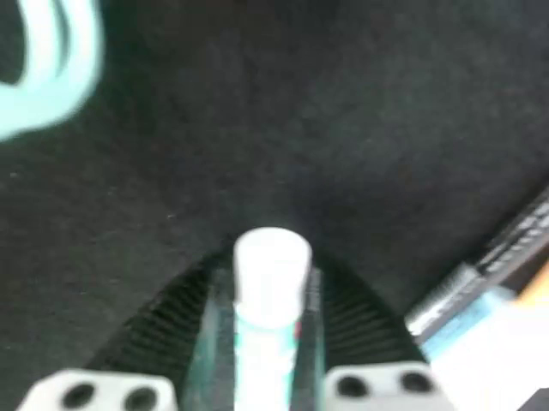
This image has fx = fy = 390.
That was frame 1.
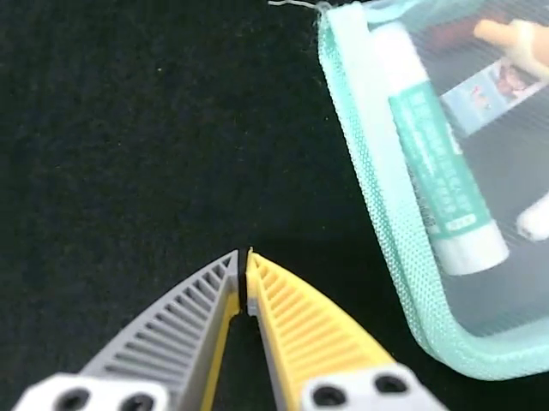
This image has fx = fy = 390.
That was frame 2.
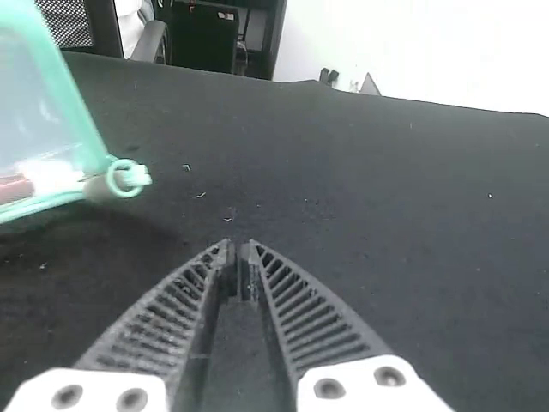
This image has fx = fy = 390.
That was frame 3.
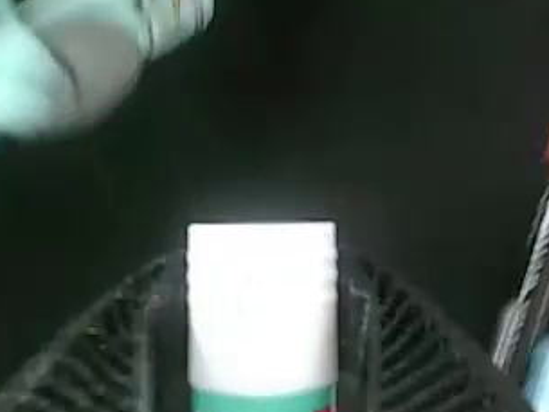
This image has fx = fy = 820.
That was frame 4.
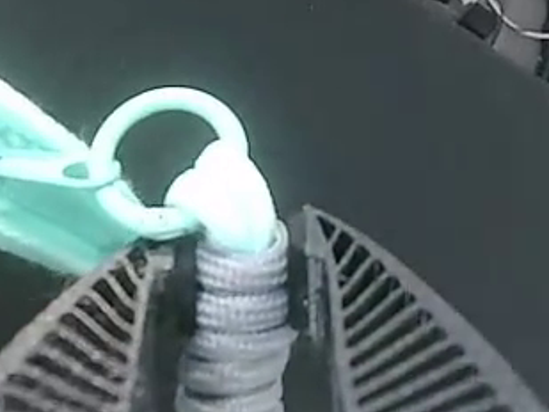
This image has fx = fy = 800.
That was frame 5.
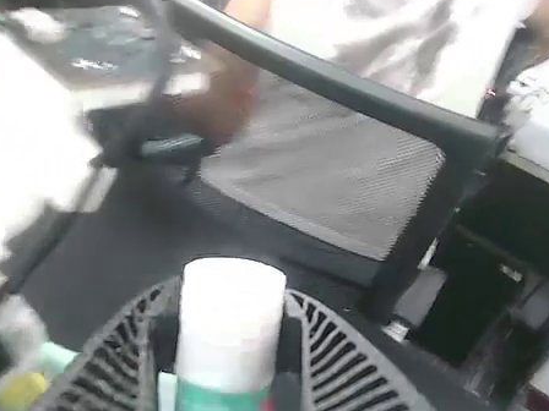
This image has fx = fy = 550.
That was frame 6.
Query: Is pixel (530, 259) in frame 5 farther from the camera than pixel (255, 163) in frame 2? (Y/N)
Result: Y
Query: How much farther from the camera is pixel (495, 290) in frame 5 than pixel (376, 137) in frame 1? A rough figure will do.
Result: 291 millimeters
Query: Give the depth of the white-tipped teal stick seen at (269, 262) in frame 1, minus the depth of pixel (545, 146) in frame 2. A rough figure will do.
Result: -30 millimeters
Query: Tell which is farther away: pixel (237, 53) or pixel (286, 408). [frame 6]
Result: pixel (237, 53)
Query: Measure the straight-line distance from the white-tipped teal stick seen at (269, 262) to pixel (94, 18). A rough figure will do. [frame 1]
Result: approximately 76 millimeters
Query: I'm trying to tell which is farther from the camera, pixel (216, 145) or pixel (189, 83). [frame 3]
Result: pixel (189, 83)
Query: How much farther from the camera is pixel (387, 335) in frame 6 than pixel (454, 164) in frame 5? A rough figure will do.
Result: 68 millimeters
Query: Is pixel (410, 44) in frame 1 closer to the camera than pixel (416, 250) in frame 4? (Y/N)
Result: Y
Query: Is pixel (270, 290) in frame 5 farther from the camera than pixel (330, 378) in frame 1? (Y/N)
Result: Y
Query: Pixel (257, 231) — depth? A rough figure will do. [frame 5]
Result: approximately 122 millimeters
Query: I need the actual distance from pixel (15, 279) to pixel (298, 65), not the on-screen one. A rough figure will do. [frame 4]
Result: approximately 89 millimeters
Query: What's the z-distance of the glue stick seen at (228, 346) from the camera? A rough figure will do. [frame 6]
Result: approximately 115 millimeters
